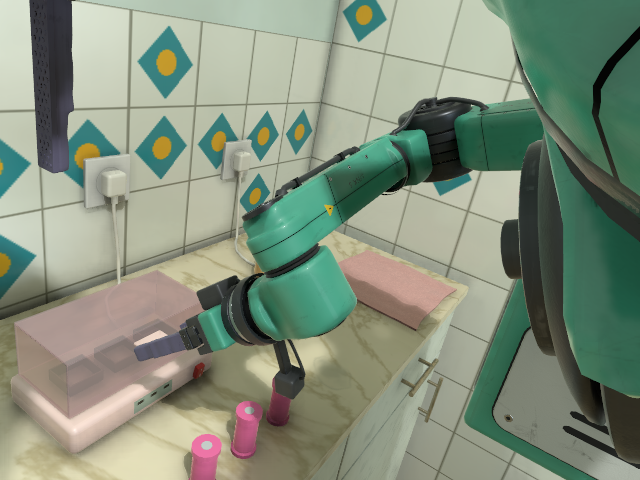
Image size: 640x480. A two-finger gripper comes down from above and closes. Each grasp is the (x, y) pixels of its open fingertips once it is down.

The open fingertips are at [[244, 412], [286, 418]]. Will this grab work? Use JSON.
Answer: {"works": false, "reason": "slips"}

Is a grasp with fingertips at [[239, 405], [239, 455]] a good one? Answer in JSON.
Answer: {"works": true}

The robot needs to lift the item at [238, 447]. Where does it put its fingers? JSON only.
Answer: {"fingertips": [[223, 426], [267, 432]]}

